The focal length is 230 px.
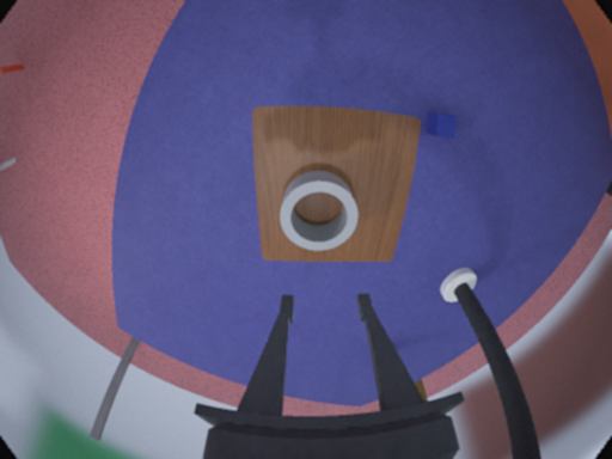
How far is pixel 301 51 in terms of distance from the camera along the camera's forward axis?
0.763ft

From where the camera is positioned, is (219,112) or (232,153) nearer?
(219,112)

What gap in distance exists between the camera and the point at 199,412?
6.8 cm

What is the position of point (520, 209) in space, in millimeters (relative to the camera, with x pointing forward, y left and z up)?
(339, -462, 42)

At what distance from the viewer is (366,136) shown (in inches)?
11.45

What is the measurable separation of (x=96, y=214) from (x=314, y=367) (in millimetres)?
1811

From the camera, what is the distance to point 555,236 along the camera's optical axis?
1.223ft

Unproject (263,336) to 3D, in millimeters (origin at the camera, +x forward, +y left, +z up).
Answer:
(531, 107, -271)

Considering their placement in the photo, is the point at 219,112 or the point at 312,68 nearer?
the point at 312,68

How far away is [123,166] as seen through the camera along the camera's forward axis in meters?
0.305

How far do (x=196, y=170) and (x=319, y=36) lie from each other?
0.261 meters

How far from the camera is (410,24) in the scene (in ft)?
0.656

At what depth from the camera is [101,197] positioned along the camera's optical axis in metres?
1.154

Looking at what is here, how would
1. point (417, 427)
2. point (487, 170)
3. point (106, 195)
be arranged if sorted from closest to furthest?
point (417, 427), point (487, 170), point (106, 195)

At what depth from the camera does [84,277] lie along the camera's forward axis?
1.609m

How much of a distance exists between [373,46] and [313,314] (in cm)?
50.4

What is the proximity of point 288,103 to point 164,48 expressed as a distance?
0.705 feet

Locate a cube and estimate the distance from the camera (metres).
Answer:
(441,124), 0.245 metres
